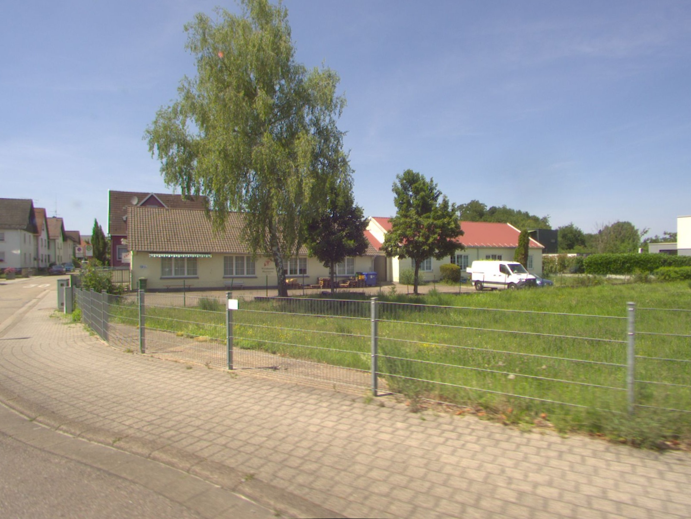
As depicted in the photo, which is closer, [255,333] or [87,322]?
[255,333]

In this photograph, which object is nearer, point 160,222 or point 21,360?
point 21,360

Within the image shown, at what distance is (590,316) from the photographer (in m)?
17.5

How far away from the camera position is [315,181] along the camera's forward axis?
15.8m

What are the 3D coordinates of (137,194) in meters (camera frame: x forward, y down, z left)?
(53.85, -7.97, 26.59)

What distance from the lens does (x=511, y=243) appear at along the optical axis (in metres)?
49.5

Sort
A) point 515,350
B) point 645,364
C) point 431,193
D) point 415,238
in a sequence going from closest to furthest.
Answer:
point 645,364, point 515,350, point 415,238, point 431,193

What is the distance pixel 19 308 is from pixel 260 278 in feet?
58.1

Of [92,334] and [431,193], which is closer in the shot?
[92,334]

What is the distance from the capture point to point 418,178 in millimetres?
29961

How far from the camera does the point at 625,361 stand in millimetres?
8383

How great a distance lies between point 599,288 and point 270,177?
2741cm

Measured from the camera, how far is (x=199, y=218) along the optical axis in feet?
120

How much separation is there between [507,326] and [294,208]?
9.19 m

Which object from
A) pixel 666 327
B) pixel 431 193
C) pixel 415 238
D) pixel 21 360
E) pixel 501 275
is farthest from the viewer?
pixel 501 275

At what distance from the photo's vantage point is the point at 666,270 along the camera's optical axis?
4001 centimetres

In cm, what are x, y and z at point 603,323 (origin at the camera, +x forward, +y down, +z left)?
(1610, 231, -974)

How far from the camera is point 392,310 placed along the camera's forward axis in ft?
62.4

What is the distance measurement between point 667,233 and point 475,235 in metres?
52.9

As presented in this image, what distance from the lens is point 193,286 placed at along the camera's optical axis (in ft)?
107

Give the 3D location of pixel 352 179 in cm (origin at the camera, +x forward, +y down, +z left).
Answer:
(1776, -320, -30)

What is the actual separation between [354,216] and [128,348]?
20.4 m

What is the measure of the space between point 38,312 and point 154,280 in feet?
48.0
